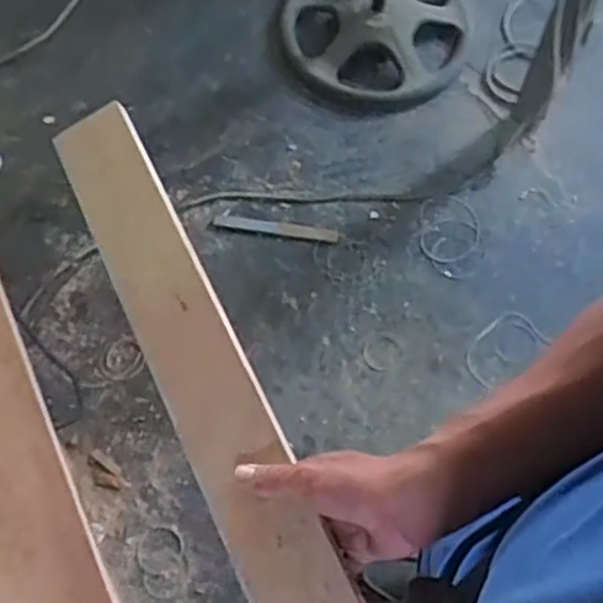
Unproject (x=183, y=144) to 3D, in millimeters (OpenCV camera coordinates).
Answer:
(-265, -354, 1687)

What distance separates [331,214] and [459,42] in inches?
22.25

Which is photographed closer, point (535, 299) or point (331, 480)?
point (331, 480)

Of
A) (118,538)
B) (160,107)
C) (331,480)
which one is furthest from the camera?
(160,107)

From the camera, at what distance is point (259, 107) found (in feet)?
5.635

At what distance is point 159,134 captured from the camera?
5.559 feet

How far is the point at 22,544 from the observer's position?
0.597m

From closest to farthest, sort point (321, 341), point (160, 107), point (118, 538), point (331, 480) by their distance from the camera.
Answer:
point (331, 480) → point (118, 538) → point (321, 341) → point (160, 107)

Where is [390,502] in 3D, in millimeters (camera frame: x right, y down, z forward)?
(57, 128, 484)

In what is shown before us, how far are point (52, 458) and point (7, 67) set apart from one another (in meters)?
1.401

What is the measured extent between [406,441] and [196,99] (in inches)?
35.12

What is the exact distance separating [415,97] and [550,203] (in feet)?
1.322

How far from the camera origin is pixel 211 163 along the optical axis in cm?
167.0

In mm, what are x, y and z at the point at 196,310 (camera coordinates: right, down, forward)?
(-85, 7, 611)

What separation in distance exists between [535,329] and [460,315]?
0.151m

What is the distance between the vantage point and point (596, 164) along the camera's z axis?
165.3 cm

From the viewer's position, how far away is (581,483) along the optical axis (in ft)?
1.379

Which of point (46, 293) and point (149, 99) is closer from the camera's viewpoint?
point (46, 293)

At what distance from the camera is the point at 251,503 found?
21.27 inches

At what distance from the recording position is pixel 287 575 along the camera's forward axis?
530 mm

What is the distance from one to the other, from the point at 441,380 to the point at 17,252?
36.49 inches

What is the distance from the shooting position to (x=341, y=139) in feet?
5.498
